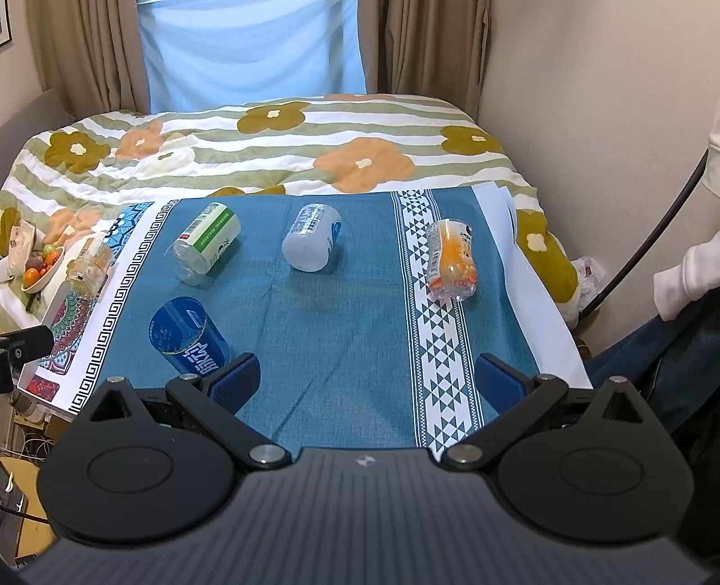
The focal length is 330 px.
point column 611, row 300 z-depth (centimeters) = 75.4
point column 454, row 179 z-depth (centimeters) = 86.6
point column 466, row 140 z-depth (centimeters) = 104.4
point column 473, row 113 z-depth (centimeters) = 140.7
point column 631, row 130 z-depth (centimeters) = 58.7
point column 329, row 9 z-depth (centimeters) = 119.3
